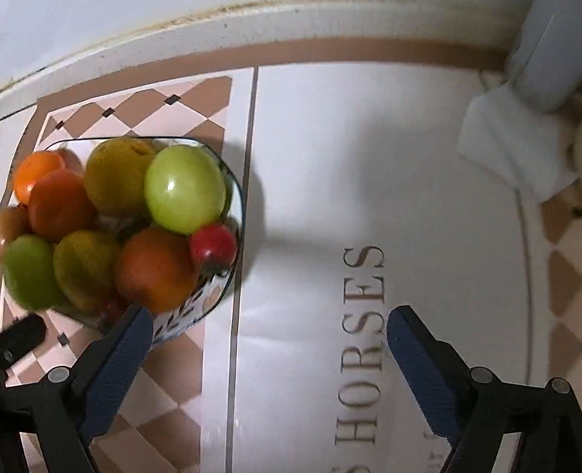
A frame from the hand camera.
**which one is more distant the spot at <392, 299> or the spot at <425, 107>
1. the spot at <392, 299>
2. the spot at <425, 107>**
2.

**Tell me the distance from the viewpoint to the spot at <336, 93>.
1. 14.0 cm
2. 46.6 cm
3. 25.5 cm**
3.

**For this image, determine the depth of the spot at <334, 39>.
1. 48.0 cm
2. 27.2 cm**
2.

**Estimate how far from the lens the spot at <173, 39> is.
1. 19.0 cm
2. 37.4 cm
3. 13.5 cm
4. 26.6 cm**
4.

